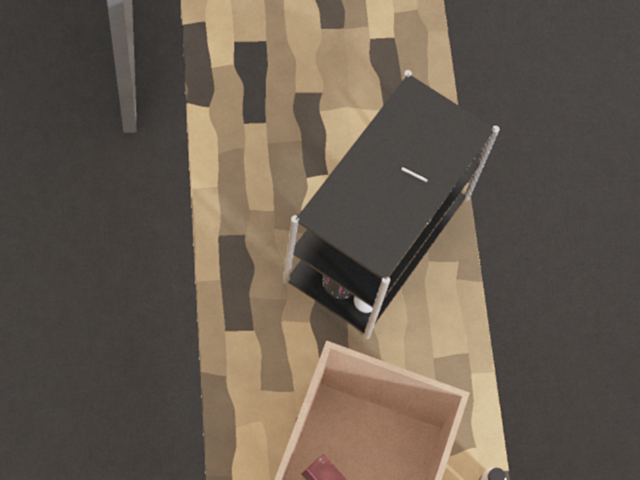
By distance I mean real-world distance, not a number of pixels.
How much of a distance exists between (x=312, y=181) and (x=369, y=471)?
59.0cm

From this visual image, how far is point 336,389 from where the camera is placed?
2518mm

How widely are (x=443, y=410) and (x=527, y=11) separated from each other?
5.327 ft

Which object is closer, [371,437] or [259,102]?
[371,437]

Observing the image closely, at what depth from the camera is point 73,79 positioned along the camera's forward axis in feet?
11.52

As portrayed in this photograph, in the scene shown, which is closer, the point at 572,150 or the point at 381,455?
the point at 381,455

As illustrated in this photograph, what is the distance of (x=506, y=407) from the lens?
10.698ft

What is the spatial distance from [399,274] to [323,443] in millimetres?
340

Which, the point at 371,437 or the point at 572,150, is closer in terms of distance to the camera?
the point at 371,437

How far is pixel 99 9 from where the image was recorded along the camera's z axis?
3595 mm

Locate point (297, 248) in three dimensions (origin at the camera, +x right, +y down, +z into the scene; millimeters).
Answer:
(-41, 15, 2459)

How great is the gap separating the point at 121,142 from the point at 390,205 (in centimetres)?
128.6

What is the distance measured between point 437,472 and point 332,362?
0.911ft

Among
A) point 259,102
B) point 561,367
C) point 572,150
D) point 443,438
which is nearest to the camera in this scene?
point 443,438

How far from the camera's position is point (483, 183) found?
3486mm

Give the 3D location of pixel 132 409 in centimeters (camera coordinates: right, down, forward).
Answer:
(-44.2, 39.9, 318.8)

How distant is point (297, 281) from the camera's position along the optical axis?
8.497ft

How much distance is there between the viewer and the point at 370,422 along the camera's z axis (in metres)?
2.50

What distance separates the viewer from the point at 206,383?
2508mm

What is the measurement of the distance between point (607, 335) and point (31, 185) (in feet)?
4.86

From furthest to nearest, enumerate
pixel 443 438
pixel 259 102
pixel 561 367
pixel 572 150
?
pixel 572 150
pixel 561 367
pixel 259 102
pixel 443 438

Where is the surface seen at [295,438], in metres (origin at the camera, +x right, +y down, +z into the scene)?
(-0.041, 0.331, 2.257)

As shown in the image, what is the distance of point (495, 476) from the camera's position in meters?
2.39
